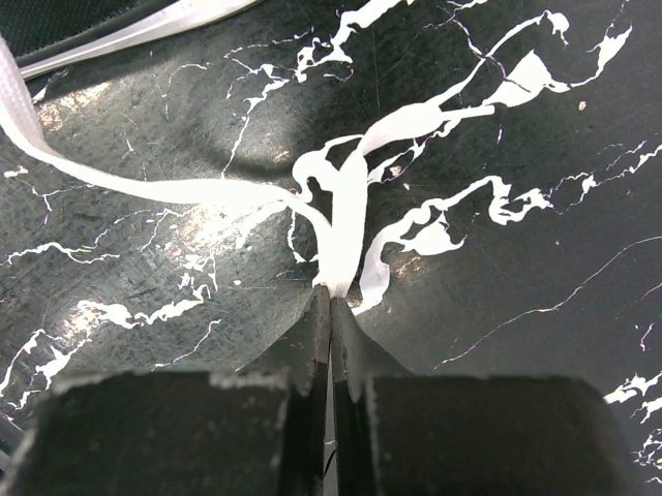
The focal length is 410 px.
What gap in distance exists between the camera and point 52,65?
0.129 meters

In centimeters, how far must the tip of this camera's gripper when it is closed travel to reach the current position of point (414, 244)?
4.0

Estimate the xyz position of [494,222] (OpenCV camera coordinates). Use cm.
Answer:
(6.0, -1.1, 15.3)

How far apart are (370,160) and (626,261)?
110 mm

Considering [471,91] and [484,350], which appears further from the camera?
[484,350]

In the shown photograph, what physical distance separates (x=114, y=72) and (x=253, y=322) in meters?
0.103

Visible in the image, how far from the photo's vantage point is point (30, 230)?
15.1 centimetres

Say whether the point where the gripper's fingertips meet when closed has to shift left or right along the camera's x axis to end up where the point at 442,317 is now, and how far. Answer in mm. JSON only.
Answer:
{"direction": "right", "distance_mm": 46}

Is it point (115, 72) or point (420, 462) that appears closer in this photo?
point (420, 462)

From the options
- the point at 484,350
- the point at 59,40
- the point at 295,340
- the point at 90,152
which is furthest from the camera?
the point at 484,350

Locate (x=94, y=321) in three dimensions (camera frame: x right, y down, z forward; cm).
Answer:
(-9.9, 2.9, 16.5)

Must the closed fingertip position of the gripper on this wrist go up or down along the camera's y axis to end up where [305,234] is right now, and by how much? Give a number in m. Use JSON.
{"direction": "up", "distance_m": 0.026}

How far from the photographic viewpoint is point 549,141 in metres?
0.143

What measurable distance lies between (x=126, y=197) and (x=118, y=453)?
136 millimetres

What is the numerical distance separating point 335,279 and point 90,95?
4.18 inches

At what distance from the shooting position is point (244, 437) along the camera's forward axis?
0.031 metres

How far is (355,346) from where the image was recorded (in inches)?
3.72

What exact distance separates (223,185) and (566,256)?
0.440 ft

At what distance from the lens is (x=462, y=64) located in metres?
0.134

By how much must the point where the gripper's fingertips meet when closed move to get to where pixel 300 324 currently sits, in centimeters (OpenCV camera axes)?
(-0.8, 0.0, -3.8)

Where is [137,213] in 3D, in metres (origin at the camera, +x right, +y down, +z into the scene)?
(-0.073, -0.014, 0.149)

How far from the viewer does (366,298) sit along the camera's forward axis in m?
0.163

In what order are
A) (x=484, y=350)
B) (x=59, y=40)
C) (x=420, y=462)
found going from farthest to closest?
(x=484, y=350) > (x=59, y=40) > (x=420, y=462)

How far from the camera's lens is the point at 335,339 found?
0.330 feet

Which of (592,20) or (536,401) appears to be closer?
(536,401)

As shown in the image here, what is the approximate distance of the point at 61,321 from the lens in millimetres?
164

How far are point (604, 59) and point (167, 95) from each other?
0.147m
